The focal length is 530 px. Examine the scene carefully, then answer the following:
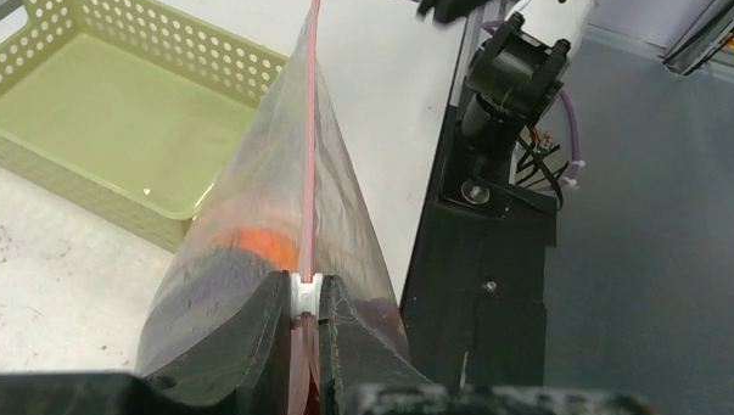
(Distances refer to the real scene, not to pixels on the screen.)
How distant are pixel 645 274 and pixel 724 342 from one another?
92 mm

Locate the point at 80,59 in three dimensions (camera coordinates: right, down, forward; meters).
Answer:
(-0.318, -0.165, 0.565)

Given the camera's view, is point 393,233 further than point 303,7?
No

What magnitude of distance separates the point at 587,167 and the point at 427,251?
0.789 ft

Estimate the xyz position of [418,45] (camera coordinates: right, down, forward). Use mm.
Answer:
(64, -209, 694)

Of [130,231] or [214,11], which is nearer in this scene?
[130,231]

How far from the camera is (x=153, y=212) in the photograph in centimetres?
40.4

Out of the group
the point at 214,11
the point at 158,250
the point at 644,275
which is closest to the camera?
the point at 158,250

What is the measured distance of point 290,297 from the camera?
0.423 feet

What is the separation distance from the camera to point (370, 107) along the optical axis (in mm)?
612

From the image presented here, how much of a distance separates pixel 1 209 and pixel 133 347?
18.6 cm

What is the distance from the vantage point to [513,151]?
1.981 feet

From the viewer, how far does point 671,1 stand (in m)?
0.731

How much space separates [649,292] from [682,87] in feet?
1.155

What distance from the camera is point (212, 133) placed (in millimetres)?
544

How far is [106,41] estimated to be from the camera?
58.3cm

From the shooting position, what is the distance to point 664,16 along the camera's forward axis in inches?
29.43

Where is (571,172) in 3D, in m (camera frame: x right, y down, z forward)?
(0.226, -0.039, 0.605)

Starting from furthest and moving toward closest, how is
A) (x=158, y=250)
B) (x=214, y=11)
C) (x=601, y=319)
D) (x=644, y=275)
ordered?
(x=214, y=11), (x=644, y=275), (x=601, y=319), (x=158, y=250)

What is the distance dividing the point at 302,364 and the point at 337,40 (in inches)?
23.47

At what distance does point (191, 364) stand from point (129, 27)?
570mm

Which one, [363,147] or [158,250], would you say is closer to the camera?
[158,250]

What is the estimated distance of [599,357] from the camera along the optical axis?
0.490 metres
